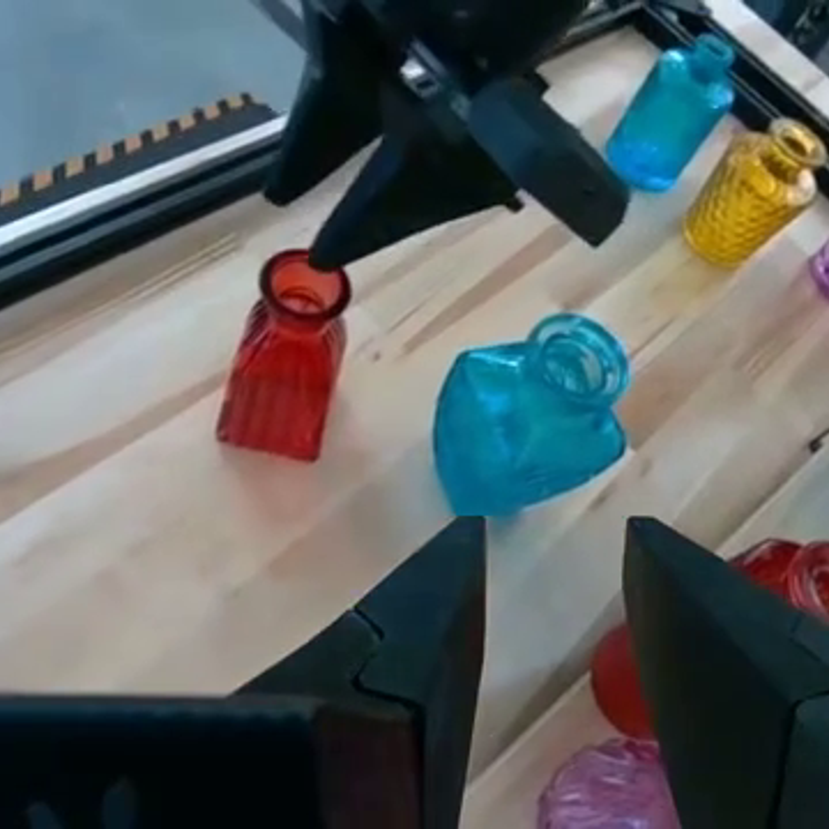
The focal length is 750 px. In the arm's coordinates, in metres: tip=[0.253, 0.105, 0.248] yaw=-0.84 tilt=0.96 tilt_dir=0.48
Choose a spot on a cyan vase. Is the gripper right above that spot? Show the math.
Cyan vase: pixel (530, 415)
Where the gripper would land: (322, 777)
Offset right in the picture ≈ 0.057 m
Offset up in the picture ≈ 0.131 m
Picture right, in the arm's axes = (cos(yaw), sin(yaw)) = (cos(-0.84), sin(-0.84)) = (0.667, -0.745)
Picture up, in the arm's axes = (-sin(yaw), cos(yaw)) = (0.745, 0.667)
Move = offset right · picture right + offset up · picture up = 0.057 · (0.667, -0.745) + 0.131 · (0.745, 0.667) = (0.136, 0.045) m
Target = tip + move = (0.253, 0.105) + (0.136, 0.045) = (0.389, 0.150) m
Distance to move = √(0.136² + 0.045²) = 0.143 m
Lined up (within 0.02 m)? 0.143 ≥ 0.02, so no
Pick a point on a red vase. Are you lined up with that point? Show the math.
Red vase: pixel (284, 358)
Where the gripper would land: (322, 777)
Offset right in the picture ≈ -0.047 m
Offset up in the picture ≈ 0.152 m
Picture right, in the arm's axes = (cos(yaw), sin(yaw)) = (cos(-0.84), sin(-0.84)) = (0.667, -0.745)
Picture up, in the arm's axes = (-sin(yaw), cos(yaw)) = (0.745, 0.667)
Move = offset right · picture right + offset up · picture up = -0.047 · (0.667, -0.745) + 0.152 · (0.745, 0.667) = (0.082, 0.136) m
Target = tip + move = (0.253, 0.105) + (0.082, 0.136) = (0.335, 0.241) m
Distance to move = √(0.082² + 0.136²) = 0.159 m
Lined up (within 0.02 m)? 0.159 ≥ 0.02, so no
